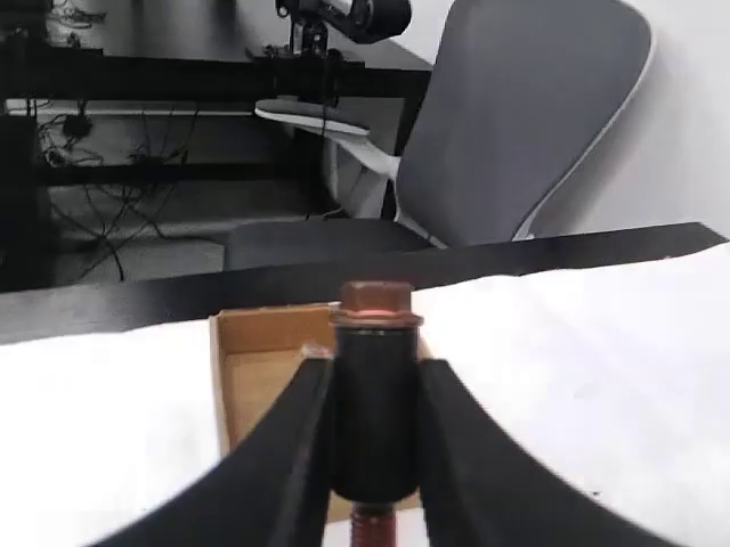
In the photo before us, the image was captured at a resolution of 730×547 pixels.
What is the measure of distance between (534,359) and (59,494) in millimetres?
361

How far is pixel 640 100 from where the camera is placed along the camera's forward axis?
2.913ft

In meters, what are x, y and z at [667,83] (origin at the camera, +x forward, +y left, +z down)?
(0.841, -0.446, -0.245)

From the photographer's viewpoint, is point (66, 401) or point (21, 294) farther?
point (21, 294)

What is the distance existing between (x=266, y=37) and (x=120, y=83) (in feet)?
1.249

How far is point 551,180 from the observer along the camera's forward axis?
887 millimetres

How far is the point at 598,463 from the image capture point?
0.403 metres

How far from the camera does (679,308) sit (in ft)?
1.943

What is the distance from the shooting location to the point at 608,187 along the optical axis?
38.07 inches

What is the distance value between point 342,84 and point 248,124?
1.293 metres

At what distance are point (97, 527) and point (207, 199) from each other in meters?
1.789

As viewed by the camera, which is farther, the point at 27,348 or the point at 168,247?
the point at 168,247

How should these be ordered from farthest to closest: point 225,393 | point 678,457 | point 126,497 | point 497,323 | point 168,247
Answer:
point 168,247 → point 497,323 → point 678,457 → point 225,393 → point 126,497

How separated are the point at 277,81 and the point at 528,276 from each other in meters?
0.783

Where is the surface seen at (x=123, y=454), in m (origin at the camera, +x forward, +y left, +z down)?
(0.351, 0.149, 0.127)

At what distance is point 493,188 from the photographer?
995 millimetres

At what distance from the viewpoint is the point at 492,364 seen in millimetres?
474

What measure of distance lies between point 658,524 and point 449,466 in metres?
0.368

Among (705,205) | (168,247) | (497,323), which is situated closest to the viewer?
(497,323)

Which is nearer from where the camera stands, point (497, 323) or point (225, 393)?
point (225, 393)

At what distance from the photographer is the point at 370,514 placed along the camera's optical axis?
0.109 metres

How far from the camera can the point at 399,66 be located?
1295 millimetres

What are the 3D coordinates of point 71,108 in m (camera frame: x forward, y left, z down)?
(2.270, 1.176, -0.562)
